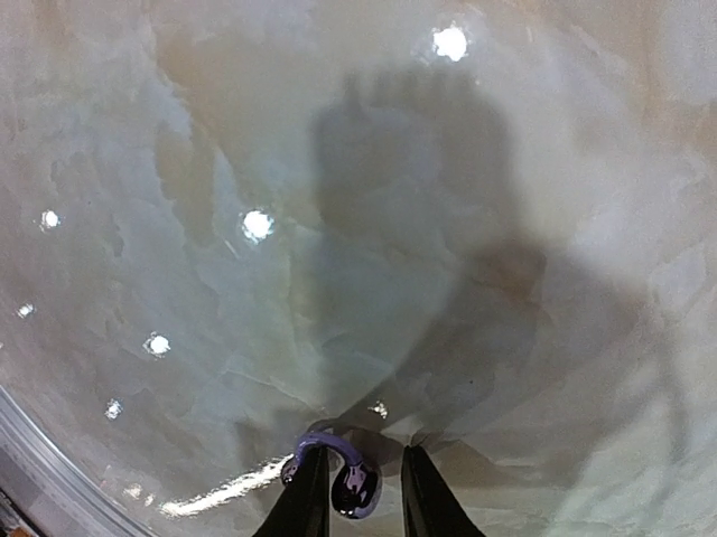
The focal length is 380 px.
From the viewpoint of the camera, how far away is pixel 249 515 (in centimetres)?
12.8

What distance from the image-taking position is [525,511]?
10.1 centimetres

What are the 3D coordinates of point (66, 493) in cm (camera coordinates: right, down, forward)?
(-21.4, 16.6, 18.6)

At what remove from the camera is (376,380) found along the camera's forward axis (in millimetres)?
88

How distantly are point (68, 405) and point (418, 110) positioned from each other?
179 millimetres

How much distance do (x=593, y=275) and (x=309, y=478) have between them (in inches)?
2.94

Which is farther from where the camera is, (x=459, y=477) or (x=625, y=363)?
(x=459, y=477)

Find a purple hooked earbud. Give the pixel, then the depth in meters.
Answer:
[357,488], 0.092 meters

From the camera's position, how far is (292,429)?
0.100 meters

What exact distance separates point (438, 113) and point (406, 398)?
0.212 feet

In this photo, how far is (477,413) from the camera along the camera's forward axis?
8.7 centimetres

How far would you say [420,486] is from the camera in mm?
71

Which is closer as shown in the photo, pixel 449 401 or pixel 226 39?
pixel 226 39

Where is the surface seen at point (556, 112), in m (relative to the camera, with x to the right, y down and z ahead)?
(0.035, -0.028, 0.059)

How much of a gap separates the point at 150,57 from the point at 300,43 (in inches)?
1.42

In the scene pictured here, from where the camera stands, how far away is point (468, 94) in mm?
61

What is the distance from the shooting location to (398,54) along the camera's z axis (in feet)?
0.199
